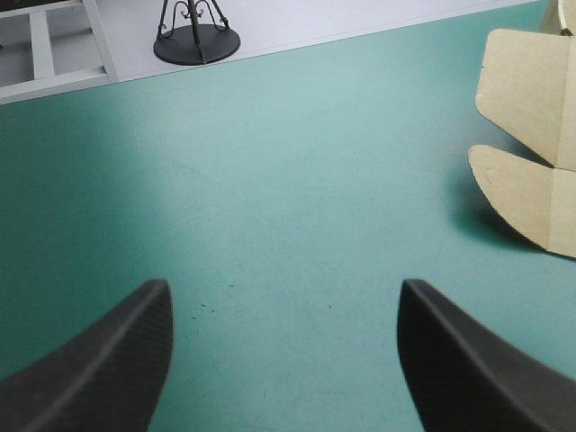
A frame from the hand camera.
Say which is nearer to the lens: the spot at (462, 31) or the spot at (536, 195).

spot at (536, 195)

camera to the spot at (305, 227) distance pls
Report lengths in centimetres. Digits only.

44.7

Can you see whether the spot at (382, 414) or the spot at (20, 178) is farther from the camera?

spot at (20, 178)

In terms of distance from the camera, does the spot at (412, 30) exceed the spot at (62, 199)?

Yes.

